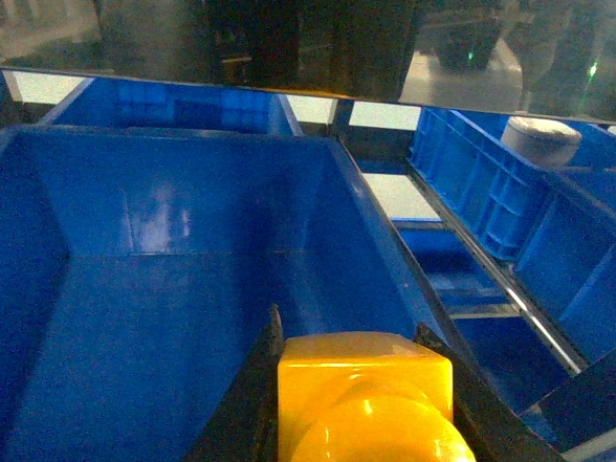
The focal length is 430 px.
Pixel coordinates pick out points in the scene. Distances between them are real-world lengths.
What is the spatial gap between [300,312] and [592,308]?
365 mm

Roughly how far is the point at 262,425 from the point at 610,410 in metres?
0.32

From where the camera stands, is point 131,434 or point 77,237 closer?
point 131,434

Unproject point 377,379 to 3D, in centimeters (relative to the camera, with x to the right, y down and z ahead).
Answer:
(1.2, 2.6, 7.2)

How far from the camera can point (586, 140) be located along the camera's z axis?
888 mm

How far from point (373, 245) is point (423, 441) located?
316 millimetres

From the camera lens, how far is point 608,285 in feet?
1.64

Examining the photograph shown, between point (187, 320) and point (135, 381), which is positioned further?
point (187, 320)

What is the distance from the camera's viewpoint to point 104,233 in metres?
0.52

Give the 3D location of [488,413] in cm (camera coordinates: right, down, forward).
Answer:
(3.0, 3.0, 6.8)

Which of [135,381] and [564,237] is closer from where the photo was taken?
[135,381]

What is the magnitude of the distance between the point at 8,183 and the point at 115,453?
0.27 metres

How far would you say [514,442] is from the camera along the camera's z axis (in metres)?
0.06

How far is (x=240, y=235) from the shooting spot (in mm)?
565

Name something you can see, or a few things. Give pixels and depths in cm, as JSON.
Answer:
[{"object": "yellow block", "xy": [367, 415], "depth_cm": 6.3}]

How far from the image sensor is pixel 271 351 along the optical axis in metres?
0.08

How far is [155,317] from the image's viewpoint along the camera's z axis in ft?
1.57

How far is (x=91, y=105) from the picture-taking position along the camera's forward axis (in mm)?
703
